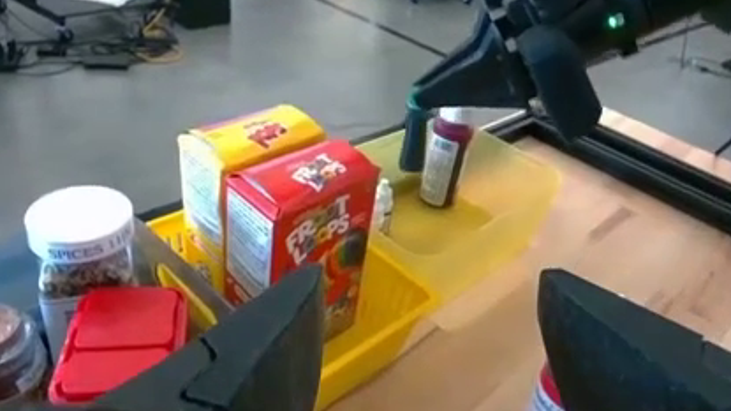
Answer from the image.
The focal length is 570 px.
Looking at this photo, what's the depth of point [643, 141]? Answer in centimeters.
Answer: 67.4 centimeters.
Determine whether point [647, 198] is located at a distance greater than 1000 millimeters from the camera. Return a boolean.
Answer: False
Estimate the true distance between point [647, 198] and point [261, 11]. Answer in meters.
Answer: 3.331 meters.
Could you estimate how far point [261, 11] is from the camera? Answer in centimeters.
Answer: 353.7 centimeters.
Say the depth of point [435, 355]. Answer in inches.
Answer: 14.5 inches.
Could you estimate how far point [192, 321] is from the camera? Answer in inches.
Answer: 10.9 inches.
